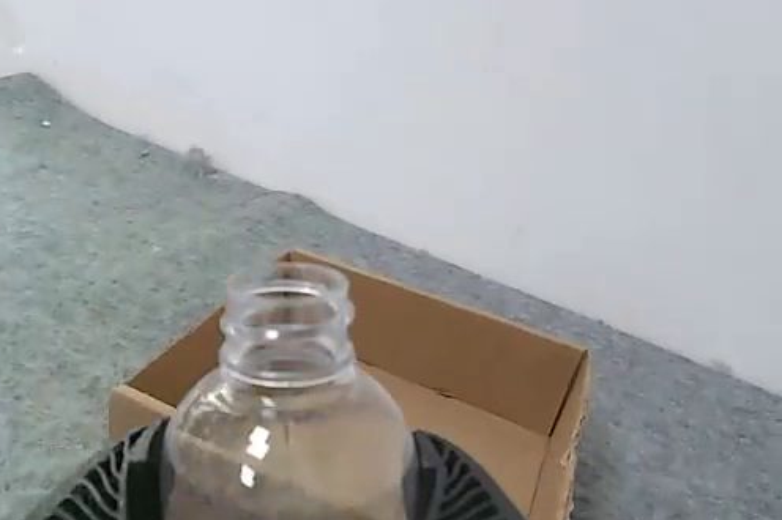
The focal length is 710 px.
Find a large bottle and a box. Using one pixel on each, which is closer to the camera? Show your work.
Large bottle: pixel (289, 449), depth ≈ 11.0 cm
Box: pixel (475, 378), depth ≈ 35.9 cm
Depths: 11.0 < 35.9
Closer to the camera: large bottle
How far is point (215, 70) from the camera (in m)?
0.584
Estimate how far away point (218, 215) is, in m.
0.531
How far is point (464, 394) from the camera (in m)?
0.365
